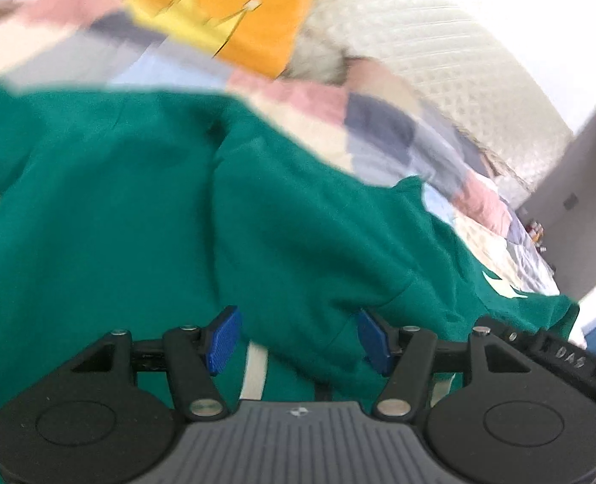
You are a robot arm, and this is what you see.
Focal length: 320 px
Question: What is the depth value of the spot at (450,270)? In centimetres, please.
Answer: 33.1 cm or so.

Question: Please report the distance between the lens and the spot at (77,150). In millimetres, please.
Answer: 188 mm or so.

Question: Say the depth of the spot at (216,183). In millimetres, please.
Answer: Estimated at 273 mm.

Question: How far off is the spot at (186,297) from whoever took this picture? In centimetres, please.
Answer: Estimated at 21.4 cm.

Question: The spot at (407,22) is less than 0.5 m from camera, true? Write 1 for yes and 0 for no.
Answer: 0

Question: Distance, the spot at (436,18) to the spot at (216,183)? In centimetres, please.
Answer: They're about 94.3 cm apart.

